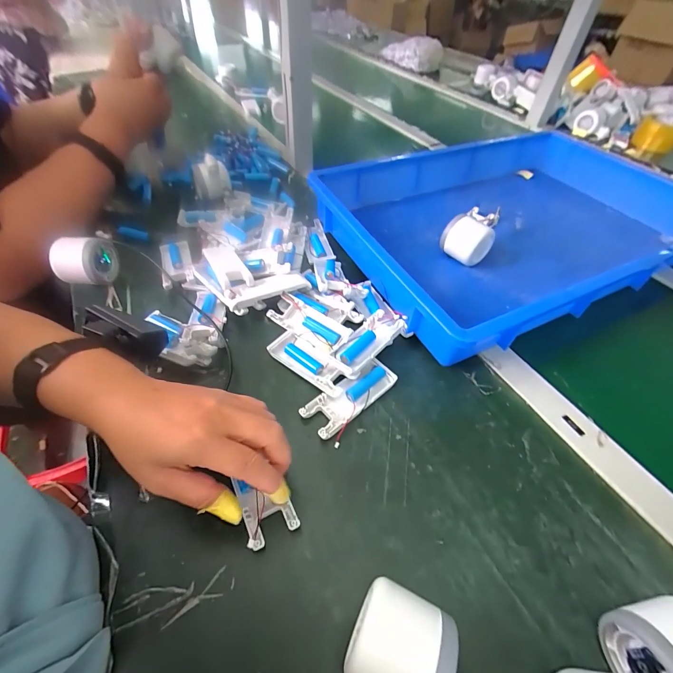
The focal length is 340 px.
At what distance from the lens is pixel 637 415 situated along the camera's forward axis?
1.553 feet

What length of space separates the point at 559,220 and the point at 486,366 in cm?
37.2

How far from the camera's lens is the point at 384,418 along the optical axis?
34.4 centimetres

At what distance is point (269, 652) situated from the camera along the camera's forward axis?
231 mm

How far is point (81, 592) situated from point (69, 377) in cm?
14.0

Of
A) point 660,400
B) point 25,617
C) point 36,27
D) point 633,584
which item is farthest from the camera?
point 36,27

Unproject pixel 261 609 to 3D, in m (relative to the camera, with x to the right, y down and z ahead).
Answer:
(-0.055, 0.199, 0.245)

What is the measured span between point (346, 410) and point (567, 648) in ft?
0.769

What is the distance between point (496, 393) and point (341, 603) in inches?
9.75

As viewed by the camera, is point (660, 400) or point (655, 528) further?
point (660, 400)

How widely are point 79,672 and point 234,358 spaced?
251 millimetres

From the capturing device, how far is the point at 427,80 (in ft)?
4.114

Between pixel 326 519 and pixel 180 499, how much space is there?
0.120 m

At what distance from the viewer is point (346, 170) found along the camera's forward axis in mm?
515

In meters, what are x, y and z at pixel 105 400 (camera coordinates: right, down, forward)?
(-0.162, 0.045, 0.236)

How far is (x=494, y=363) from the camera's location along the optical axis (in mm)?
389

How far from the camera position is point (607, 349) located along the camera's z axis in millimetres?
480

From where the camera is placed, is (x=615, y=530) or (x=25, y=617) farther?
(x=615, y=530)

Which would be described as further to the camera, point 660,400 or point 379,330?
point 660,400

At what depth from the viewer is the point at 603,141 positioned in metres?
0.833

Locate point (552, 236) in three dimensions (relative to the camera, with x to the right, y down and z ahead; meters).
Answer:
(0.354, -0.163, 0.548)

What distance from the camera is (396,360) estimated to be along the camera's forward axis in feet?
1.249

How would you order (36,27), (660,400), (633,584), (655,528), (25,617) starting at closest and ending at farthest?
(25,617)
(633,584)
(655,528)
(660,400)
(36,27)
